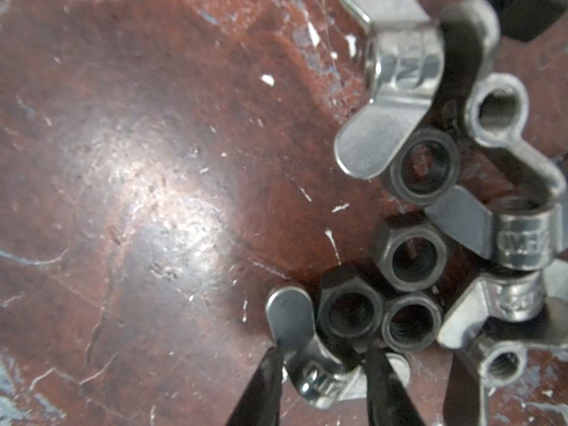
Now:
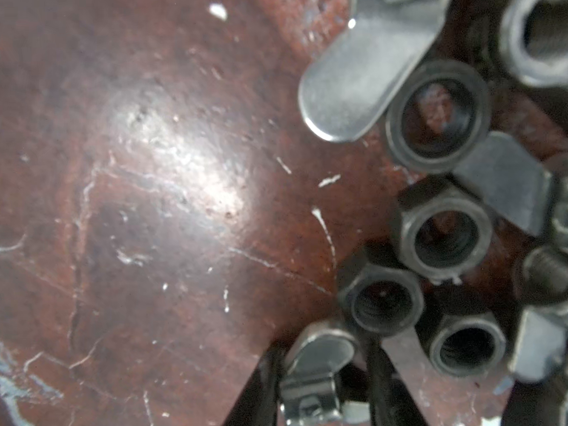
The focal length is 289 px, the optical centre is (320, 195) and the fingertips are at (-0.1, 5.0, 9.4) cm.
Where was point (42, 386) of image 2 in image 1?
[45, 406]
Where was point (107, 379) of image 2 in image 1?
[116, 394]
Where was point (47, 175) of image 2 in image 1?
[101, 196]
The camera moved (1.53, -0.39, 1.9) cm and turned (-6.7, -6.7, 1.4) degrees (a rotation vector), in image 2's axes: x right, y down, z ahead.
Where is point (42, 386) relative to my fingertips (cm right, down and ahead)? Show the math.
In image 1: (45, 406)
Lens distortion: small
With the camera's turn undone = (45, 406) rotated by (6.7, 6.7, -1.4) degrees = (123, 347)
Disparity in x = 123 - 42 = 81 px
Pixels from centre = 123 - 320 = -197 px
Depth = (focal length * move right - pixels from centre * move ahead) / disparity = (289 * 1.53 - (-197) * 1.9) / 81 = (442.17 - (-374.3)) / 81 = 816.47 / 81 = 10.1 cm
Right of the camera ~ -9.8 cm
Down from the camera ~ 6.3 cm
From the fingertips = (right, down, depth) - fingertips = (-9.8, 6.3, 10.1) - (-0.1, 5.0, 9.4) = (-9.7, 1.3, 0.7) cm
If I closed now, would that point be between the fingertips? no
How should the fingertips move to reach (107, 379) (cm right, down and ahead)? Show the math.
In image 1: (116, 394)
Lens distortion: small
With the camera's turn undone = (116, 394) rotated by (6.7, 6.7, -1.4) degrees = (178, 340)
Disparity in x = 178 - 107 = 71 px
Pixels from centre = 178 - 320 = -142 px
Depth = (focal length * move right - pixels from centre * move ahead) / disparity = (289 * 1.53 - (-142) * 1.9) / 71 = (442.17 - (-269.8)) / 71 = 711.97 / 71 = 10.0 cm
Right of the camera ~ -7.4 cm
Down from the camera ~ 6.0 cm
From the fingertips = (right, down, depth) - fingertips = (-7.4, 6.0, 10.0) - (-0.1, 5.0, 9.4) = (-7.3, 1.0, 0.6) cm
If I closed now, would that point be between the fingertips? no
